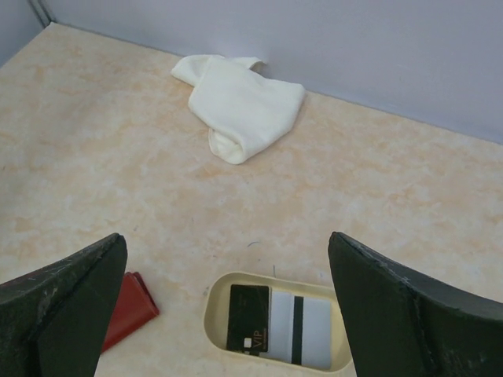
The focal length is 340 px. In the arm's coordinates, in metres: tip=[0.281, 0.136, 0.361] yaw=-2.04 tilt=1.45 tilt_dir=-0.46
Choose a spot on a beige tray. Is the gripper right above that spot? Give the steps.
Beige tray: at (215, 316)
Where the gripper would land: (242, 351)
Error right in the picture ≈ -0.036 m
Error up in the picture ≈ 0.046 m
Picture right, in the arm's axes = (cos(yaw), sin(yaw)) = (cos(-2.04), sin(-2.04)) = (-0.452, -0.892)
Picture up, in the arm's axes = (-sin(yaw), cos(yaw)) = (0.892, -0.452)
Move = error right × picture right + error up × picture up = -0.036 × (-0.452, -0.892) + 0.046 × (0.892, -0.452) = (0.057, 0.011) m
New position = tip + move = (0.281, 0.136) + (0.057, 0.011) = (0.338, 0.147) m
Length of the move = √(0.057² + 0.011²) = 0.058 m
Lined up (within 0.02 m)? 0.058 ≥ 0.02, so no
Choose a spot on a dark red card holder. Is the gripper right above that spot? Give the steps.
Dark red card holder: at (134, 310)
Where the gripper would land: (242, 351)
Error right in the picture ≈ -0.142 m
Error up in the picture ≈ 0.049 m
Picture right, in the arm's axes = (cos(yaw), sin(yaw)) = (cos(-2.04), sin(-2.04)) = (-0.452, -0.892)
Picture up, in the arm's axes = (-sin(yaw), cos(yaw)) = (0.892, -0.452)
Move = error right × picture right + error up × picture up = -0.142 × (-0.452, -0.892) + 0.049 × (0.892, -0.452) = (0.108, 0.105) m
New position = tip + move = (0.281, 0.136) + (0.108, 0.105) = (0.389, 0.241) m
Length of the move = √(0.108² + 0.105²) = 0.151 m
Lined up (within 0.02 m)? 0.151 ≥ 0.02, so no
